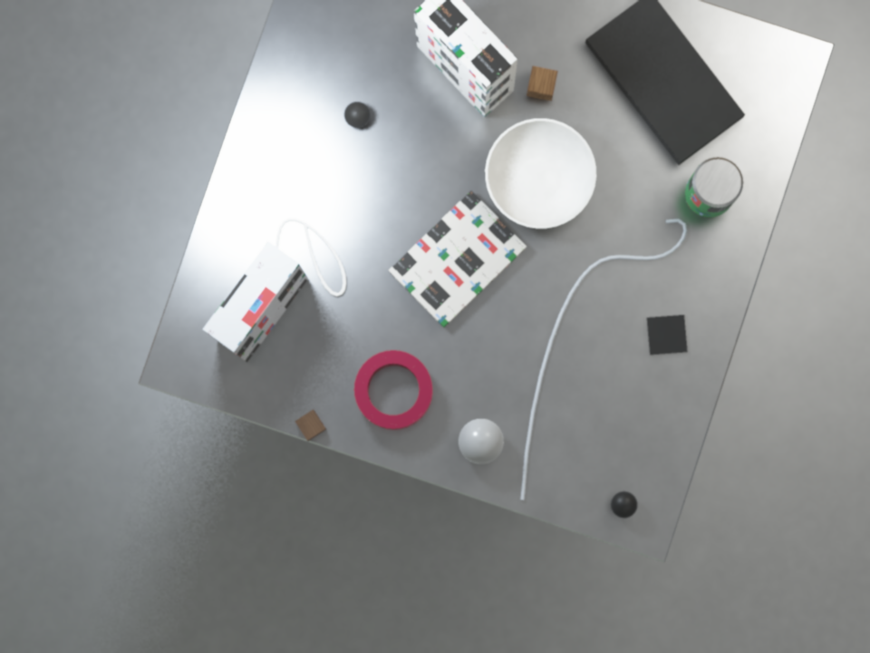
- the box at (256, 301) z-depth: 2.98 m
- the tile at (667, 335) or the spot at pixel (189, 82) in front: the tile at (667, 335)
- the can at (714, 187) to the box at (256, 301) straight line: 0.68 m
- the bowl at (540, 173) depth: 3.18 m
- camera-to-can at (714, 187) distance: 3.07 m
